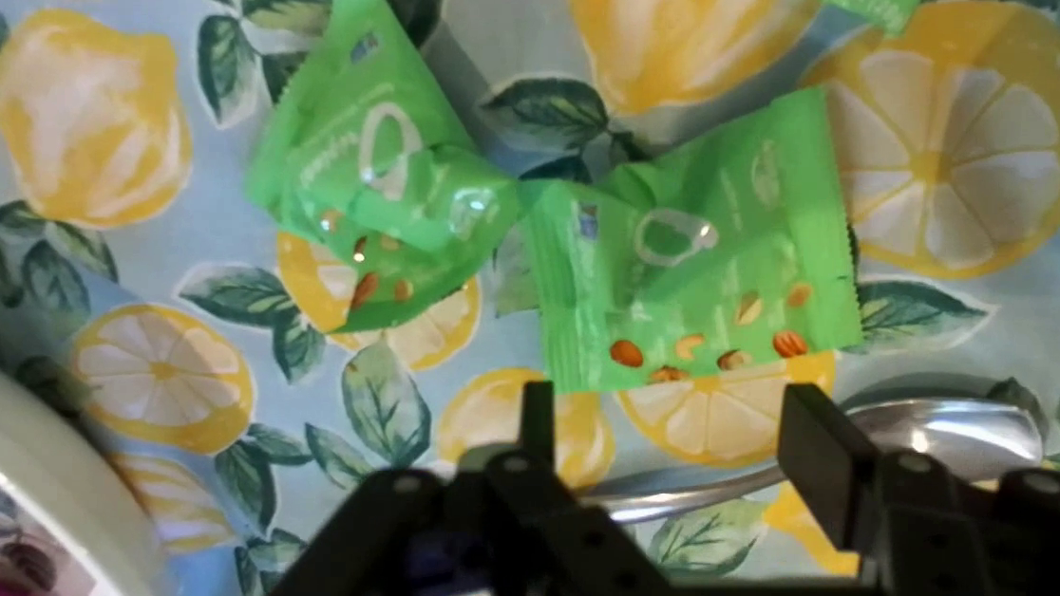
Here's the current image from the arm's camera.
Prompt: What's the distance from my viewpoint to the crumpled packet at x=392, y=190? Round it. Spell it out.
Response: Nineteen centimetres

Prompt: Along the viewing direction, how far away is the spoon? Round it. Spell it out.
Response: Twenty-two centimetres

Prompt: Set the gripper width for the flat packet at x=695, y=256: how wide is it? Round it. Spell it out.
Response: Nine centimetres

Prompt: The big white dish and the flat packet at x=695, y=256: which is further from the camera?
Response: The big white dish

